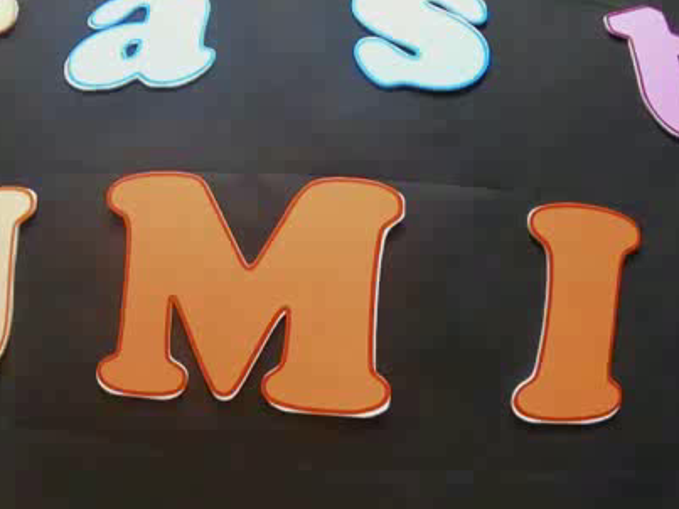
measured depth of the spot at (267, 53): 63.6 cm
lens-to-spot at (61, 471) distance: 53.8 cm
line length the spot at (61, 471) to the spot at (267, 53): 61.7 cm
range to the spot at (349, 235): 58.3 cm
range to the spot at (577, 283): 57.3 cm
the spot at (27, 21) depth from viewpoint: 66.5 cm
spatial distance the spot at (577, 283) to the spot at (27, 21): 81.8 cm
